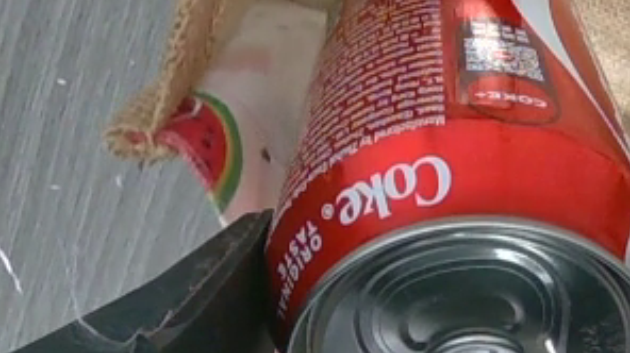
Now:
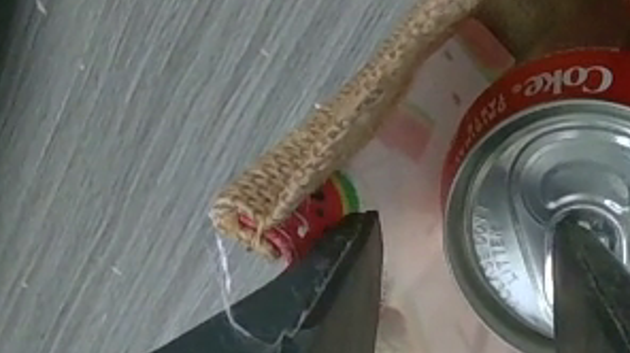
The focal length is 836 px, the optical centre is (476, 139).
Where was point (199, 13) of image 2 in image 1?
out of view
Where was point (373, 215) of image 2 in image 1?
moved
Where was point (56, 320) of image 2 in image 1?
out of view
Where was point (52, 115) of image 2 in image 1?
out of view
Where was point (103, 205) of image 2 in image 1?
out of view
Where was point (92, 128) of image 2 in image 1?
out of view
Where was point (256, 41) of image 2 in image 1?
out of view
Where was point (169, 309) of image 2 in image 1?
out of view
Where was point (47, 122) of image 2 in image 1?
out of view
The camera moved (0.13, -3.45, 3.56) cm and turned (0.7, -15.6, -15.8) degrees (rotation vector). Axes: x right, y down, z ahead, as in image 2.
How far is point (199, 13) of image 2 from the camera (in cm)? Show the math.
In image 1: out of view, so can't triangulate
Depth ≈ 30.0 cm
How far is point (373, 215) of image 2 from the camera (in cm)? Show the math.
In image 1: it moved, so can't triangulate
Depth ≈ 14.7 cm
